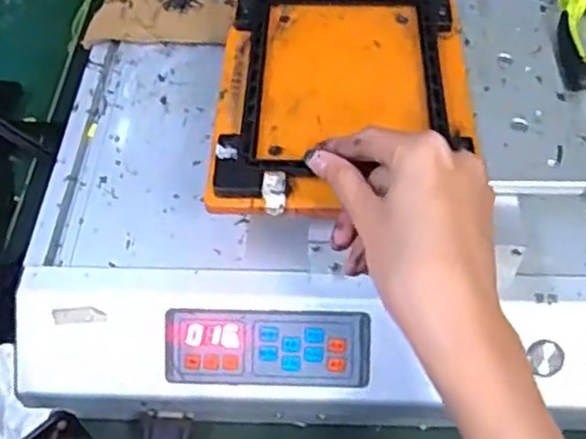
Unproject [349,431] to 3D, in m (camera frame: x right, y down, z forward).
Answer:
(0.039, 0.143, 0.470)

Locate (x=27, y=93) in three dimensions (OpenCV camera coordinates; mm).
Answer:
(-261, -124, 683)

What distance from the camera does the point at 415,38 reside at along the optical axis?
45.3cm

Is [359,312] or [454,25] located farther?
[454,25]

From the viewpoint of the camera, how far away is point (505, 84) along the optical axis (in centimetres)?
43.9

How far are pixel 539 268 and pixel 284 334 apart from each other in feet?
0.51

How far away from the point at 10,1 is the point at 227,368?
0.57m

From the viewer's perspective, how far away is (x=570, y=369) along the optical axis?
0.40 meters

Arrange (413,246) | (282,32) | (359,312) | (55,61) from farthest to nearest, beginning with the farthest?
(55,61) > (282,32) > (359,312) > (413,246)

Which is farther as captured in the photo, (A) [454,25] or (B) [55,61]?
(B) [55,61]

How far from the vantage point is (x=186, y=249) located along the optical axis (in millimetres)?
419

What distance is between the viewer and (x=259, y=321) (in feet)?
1.31

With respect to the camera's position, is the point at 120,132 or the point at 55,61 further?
the point at 55,61

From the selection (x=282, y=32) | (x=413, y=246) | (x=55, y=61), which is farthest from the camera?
(x=55, y=61)

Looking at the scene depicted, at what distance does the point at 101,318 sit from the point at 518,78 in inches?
11.72

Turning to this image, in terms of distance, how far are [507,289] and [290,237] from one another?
0.13m

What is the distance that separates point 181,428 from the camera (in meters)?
0.45

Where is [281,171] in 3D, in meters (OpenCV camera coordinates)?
(-0.006, -0.026, 0.379)

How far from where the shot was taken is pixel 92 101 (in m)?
0.50

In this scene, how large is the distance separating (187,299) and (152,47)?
8.52 inches

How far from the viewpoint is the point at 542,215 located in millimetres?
424

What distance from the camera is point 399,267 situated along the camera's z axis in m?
0.30

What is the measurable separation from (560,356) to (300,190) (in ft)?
0.58
